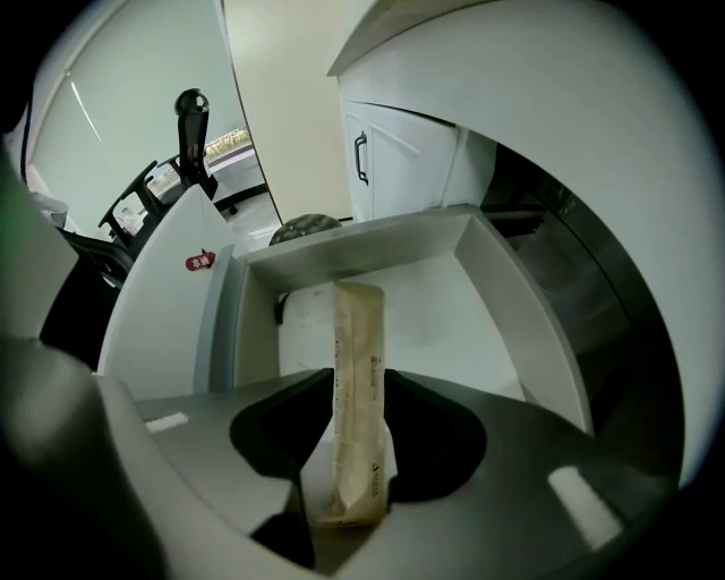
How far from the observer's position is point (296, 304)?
0.584 feet

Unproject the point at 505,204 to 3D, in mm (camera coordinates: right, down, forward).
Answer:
(213, -121, 191)

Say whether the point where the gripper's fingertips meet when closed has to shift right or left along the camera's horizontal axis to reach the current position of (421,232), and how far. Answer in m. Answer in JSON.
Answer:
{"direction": "right", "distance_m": 0.066}

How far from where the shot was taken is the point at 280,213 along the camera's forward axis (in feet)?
3.200

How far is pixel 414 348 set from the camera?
14.4 cm

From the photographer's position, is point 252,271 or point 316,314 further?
point 316,314

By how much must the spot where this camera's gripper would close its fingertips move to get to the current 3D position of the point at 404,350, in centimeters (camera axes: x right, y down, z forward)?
(4.7, 0.3, 3.8)

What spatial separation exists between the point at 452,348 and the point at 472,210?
0.137m

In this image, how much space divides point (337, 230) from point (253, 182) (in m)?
1.822

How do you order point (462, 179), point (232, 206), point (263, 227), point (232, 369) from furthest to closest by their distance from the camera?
point (232, 206) → point (263, 227) → point (462, 179) → point (232, 369)

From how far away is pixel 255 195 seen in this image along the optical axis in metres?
1.433

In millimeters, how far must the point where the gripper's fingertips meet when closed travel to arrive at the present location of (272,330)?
93

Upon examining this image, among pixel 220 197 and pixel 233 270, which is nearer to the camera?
pixel 233 270

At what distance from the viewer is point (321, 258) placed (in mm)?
155

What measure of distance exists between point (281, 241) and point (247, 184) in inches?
49.69

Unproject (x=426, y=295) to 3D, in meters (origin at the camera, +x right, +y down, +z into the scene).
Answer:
(0.067, 0.008, 0.166)

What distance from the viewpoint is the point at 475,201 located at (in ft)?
0.527

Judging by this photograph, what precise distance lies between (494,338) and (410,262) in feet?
0.384

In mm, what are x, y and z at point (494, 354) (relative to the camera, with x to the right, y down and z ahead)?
(126, 63, 130)

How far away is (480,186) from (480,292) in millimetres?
115

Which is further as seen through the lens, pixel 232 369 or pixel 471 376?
pixel 471 376

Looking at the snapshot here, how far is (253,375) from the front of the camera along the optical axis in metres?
0.106

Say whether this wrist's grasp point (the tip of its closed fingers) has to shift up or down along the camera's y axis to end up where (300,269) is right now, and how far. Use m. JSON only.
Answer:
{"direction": "up", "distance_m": 0.071}

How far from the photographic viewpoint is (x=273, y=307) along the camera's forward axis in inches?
6.66

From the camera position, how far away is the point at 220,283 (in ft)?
0.335

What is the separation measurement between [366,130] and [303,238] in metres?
0.338

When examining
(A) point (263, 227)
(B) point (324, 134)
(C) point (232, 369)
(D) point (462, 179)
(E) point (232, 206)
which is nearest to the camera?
(C) point (232, 369)
